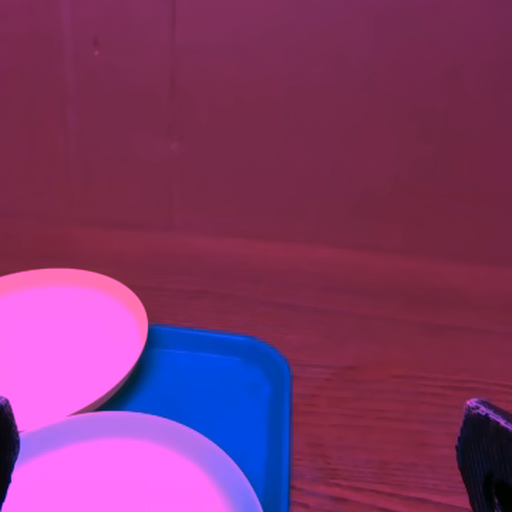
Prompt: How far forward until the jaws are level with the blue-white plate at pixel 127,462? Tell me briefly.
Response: Close to 0.132 m.

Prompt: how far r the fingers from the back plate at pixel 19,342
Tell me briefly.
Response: Approximately 0.347 m.

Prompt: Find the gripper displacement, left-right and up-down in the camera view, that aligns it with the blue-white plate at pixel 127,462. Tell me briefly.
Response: Needs 0.067 m left and 0.163 m down to point at the blue-white plate at pixel 127,462.

